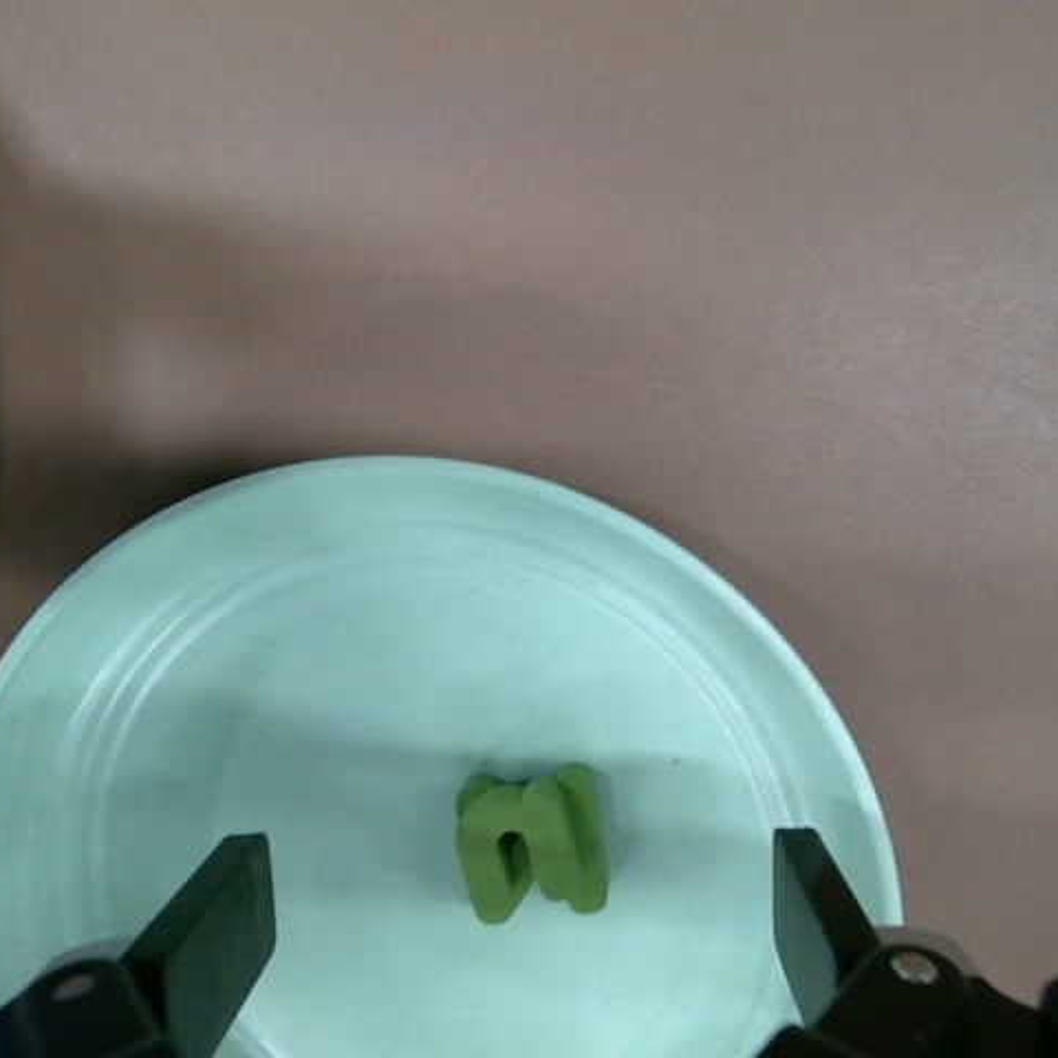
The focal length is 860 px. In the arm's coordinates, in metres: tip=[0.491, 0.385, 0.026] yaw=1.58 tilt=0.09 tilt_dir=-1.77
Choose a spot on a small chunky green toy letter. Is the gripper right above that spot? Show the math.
Small chunky green toy letter: at (523, 832)
Going straight down, the gripper lands at: (531, 820)
Error right in the picture ≈ -0.001 m
Error up in the picture ≈ -0.002 m
Picture right, in the arm's axes = (cos(yaw), sin(yaw)) = (cos(1.58), sin(1.58)) = (-0.009, 1.000)
Picture up, in the arm's axes = (-sin(yaw), cos(yaw)) = (-1.000, -0.009)
Move = error right × picture right + error up × picture up = -0.001 × (-0.009, 1.000) + (-0.002) × (-1.000, -0.009) = (0.002, -0.001) m
Target = tip + move = (0.491, 0.385) + (0.002, -0.001) = (0.493, 0.384) m
Distance to move = √(0.002² + (-0.001)²) = 0.002 m
Lined up (within 0.02 m)? 0.002 < 0.02, so yes
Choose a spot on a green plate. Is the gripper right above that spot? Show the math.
Green plate: at (333, 640)
Going straight down, the gripper lands at: (531, 820)
Error right in the picture ≈ -0.044 m
Error up in the picture ≈ 0.034 m
Picture right, in the arm's axes = (cos(yaw), sin(yaw)) = (cos(1.58), sin(1.58)) = (-0.009, 1.000)
Picture up, in the arm's axes = (-sin(yaw), cos(yaw)) = (-1.000, -0.009)
Move = error right × picture right + error up × picture up = -0.044 × (-0.009, 1.000) + 0.034 × (-1.000, -0.009) = (-0.034, -0.044) m
Target = tip + move = (0.491, 0.385) + (-0.034, -0.044) = (0.457, 0.341) m
Distance to move = √((-0.034)² + (-0.044)²) = 0.056 m
Lined up (within 0.02 m)? 0.056 ≥ 0.02, so no
